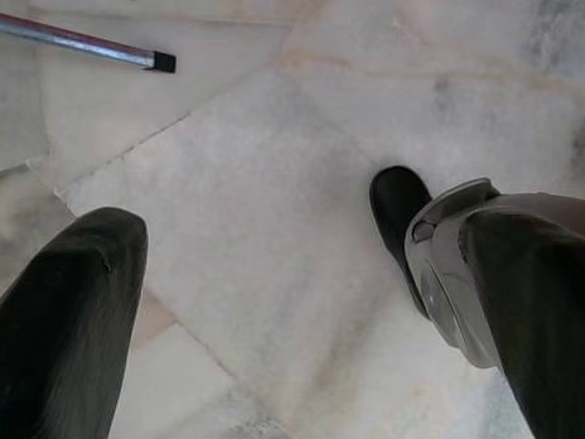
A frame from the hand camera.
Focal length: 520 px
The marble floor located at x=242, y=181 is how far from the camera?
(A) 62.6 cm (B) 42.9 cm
A
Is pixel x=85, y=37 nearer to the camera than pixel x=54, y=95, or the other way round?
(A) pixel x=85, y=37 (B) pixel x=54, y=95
A
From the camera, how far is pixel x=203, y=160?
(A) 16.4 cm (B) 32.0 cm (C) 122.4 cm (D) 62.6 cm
D
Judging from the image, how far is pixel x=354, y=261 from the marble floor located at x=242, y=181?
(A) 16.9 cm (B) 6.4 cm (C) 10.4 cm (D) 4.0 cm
A
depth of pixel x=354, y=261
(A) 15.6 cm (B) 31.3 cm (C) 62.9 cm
C
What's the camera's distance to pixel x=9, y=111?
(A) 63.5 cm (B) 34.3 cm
A
